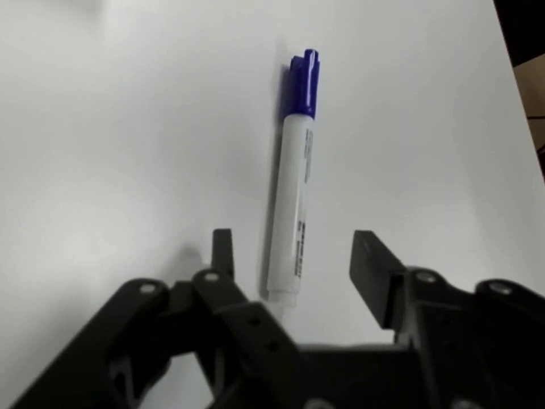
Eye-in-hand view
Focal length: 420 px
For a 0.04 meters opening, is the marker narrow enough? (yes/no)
yes
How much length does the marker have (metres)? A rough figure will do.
0.13
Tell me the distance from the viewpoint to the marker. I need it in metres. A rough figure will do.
0.21
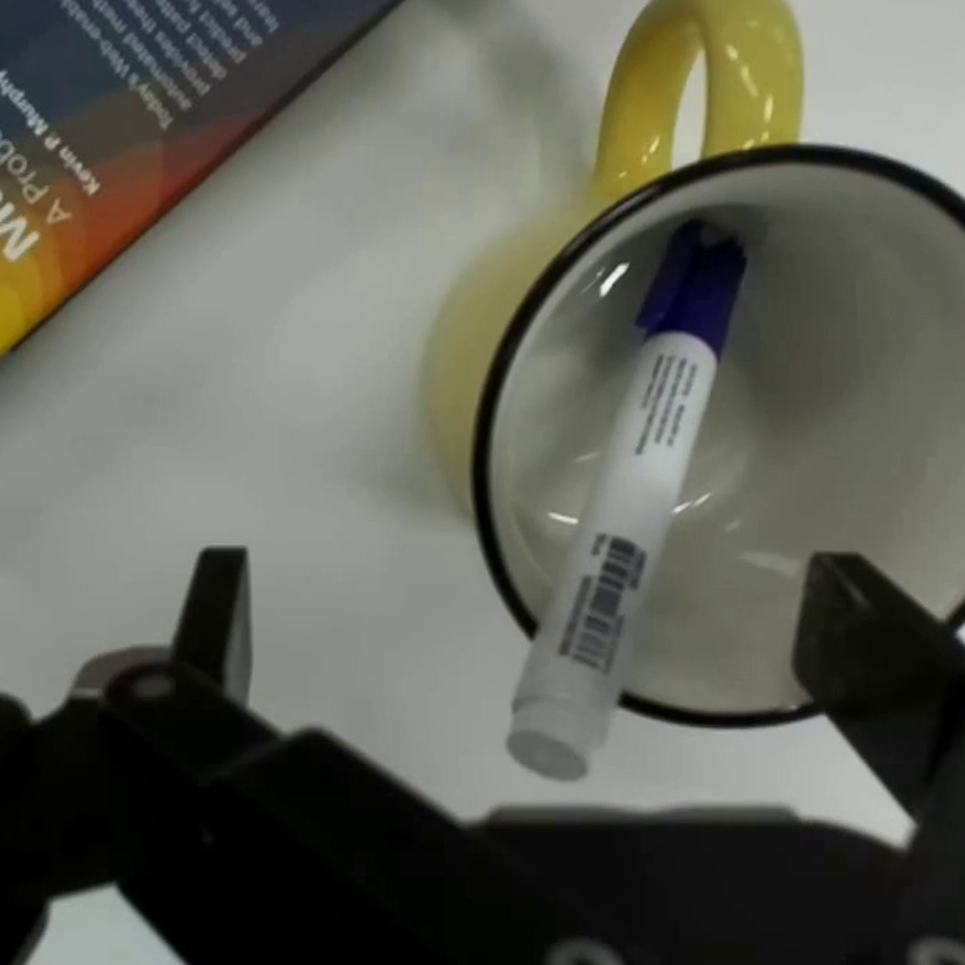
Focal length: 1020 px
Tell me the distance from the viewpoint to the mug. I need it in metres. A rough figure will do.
0.20
